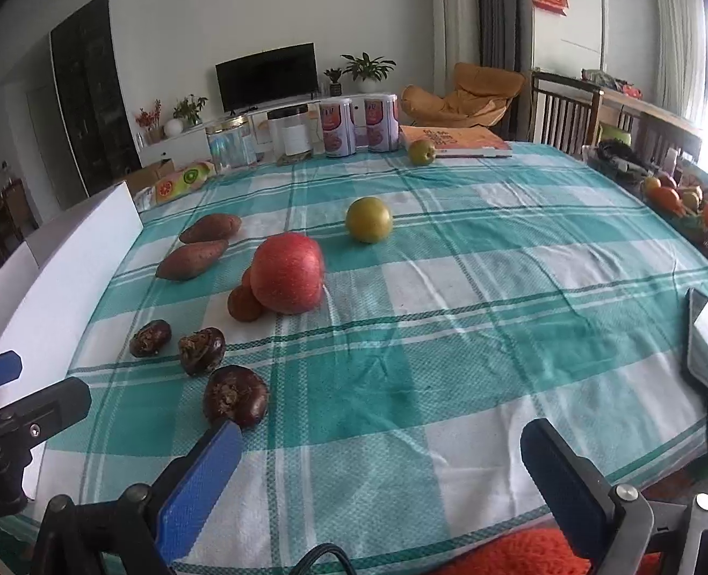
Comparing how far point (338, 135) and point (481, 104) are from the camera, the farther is point (481, 104).
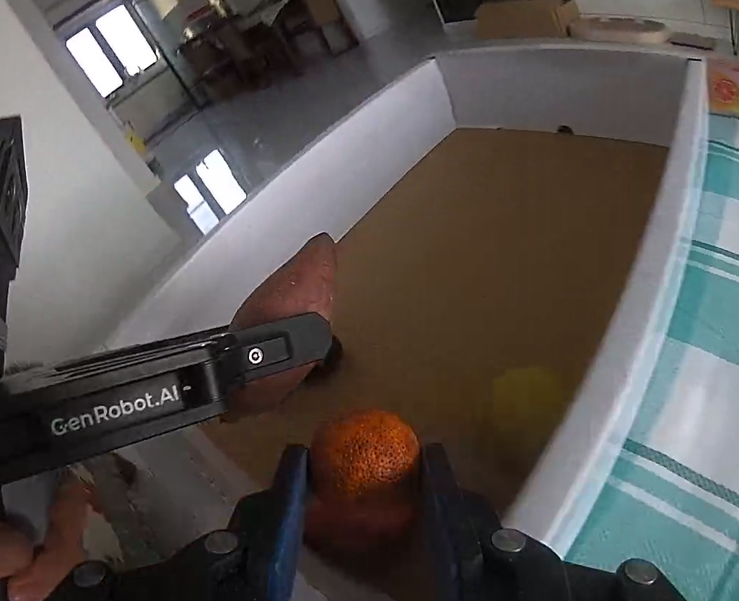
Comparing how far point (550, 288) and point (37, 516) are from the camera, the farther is point (550, 288).
